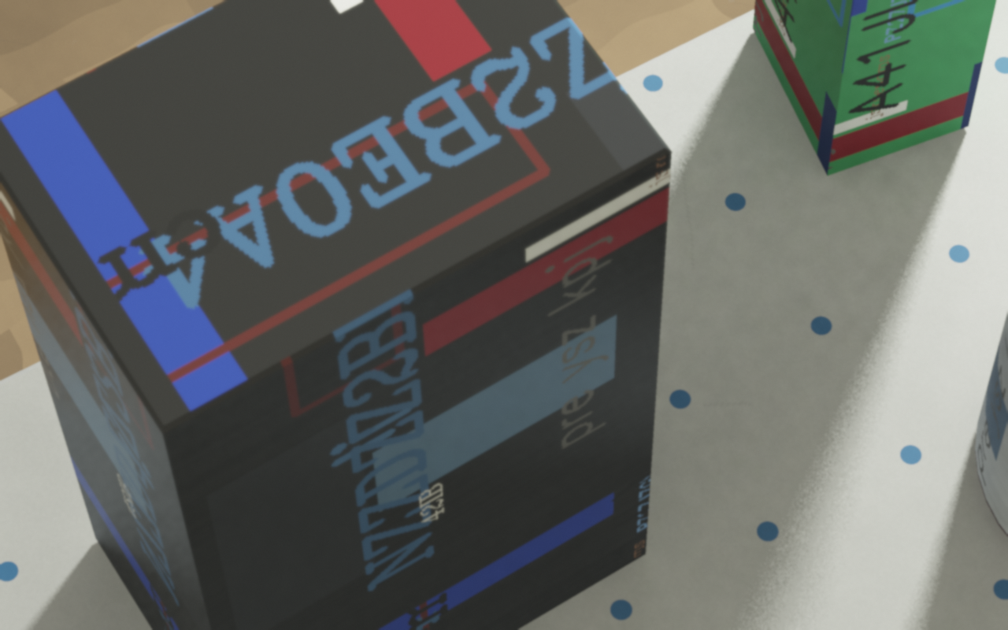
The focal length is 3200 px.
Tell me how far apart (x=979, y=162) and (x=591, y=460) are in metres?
0.146

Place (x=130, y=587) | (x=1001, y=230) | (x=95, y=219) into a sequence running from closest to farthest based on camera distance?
(x=95, y=219), (x=130, y=587), (x=1001, y=230)

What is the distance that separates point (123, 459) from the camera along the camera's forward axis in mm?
548

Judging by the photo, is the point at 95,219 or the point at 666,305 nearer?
the point at 95,219

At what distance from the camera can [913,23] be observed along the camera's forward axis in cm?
65.0

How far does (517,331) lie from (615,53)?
1.003 metres

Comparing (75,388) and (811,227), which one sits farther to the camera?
(811,227)

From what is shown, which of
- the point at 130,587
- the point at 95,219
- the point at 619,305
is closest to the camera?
the point at 95,219

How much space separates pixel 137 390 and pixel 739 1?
1.072m

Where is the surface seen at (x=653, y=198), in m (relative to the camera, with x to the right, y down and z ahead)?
(0.024, -0.019, 0.520)

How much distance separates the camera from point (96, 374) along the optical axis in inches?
20.58

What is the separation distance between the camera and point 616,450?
599 mm

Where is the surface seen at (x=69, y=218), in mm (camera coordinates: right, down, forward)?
(-68, -15, 505)

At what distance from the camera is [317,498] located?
0.539 metres

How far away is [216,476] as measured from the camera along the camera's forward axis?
1.676ft

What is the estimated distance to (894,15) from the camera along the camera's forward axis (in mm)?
644

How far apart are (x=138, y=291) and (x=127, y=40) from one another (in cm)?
104.8

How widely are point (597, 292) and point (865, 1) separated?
4.99 inches

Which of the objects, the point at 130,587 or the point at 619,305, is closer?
the point at 619,305

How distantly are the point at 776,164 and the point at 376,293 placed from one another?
0.705 ft

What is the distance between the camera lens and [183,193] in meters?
0.507

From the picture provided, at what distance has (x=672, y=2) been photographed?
1538mm

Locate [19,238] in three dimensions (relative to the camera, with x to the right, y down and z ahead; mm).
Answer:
(-79, -13, 524)
